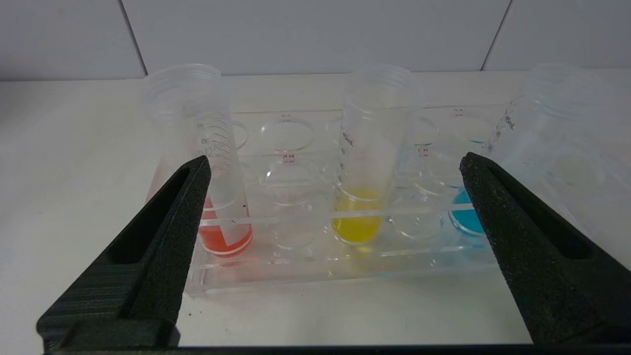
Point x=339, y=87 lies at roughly 36.0 cm from the camera.
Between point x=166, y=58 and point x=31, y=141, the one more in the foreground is point x=31, y=141.
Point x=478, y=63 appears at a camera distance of 39.2 cm.
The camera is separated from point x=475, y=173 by 11.0 cm.
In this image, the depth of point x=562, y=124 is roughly 32.1 cm.
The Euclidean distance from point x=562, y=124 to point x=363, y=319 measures 29.6 cm.
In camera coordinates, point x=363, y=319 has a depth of 18.4 cm.
